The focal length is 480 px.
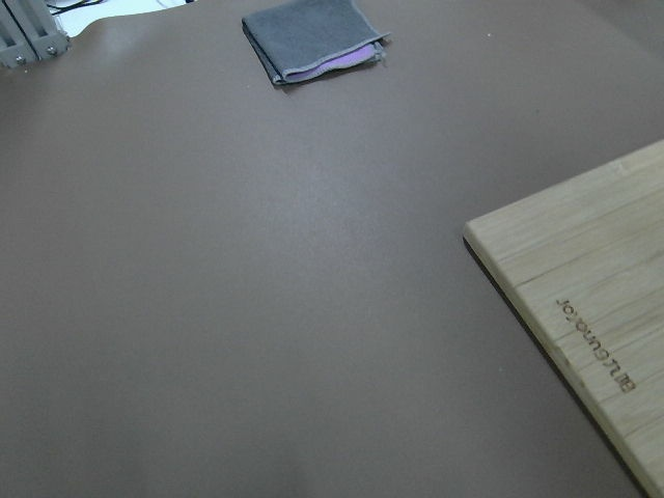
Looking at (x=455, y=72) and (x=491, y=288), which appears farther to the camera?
(x=455, y=72)

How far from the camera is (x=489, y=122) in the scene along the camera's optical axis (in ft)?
1.487

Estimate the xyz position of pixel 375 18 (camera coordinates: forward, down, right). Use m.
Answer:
(0.547, -0.261, 0.048)

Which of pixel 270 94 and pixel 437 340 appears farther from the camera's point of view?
pixel 270 94

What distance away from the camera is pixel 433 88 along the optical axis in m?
0.481

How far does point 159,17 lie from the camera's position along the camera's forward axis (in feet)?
1.835

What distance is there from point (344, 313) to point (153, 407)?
14.6 centimetres

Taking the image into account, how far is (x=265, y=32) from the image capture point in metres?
0.521

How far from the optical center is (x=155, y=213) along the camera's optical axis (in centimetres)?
40.8

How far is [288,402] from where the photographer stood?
0.322m

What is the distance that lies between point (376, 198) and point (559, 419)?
0.699 ft

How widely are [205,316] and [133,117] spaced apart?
23.6 centimetres

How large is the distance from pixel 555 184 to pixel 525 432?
21.3 centimetres

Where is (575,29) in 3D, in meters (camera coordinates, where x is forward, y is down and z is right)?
(0.525, -0.239, 0.265)

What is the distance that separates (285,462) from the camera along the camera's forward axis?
0.302 metres

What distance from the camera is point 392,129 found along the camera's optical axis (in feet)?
1.486

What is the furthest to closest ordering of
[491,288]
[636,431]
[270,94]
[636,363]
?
[270,94] > [491,288] > [636,363] > [636,431]

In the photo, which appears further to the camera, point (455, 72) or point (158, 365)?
point (455, 72)

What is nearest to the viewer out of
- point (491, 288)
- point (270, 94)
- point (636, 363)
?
point (636, 363)

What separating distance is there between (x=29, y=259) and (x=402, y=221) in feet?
0.998

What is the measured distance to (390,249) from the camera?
0.382 m

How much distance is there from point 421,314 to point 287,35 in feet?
1.125

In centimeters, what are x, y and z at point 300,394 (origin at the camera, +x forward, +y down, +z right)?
(32.4, 9.9, -2.2)
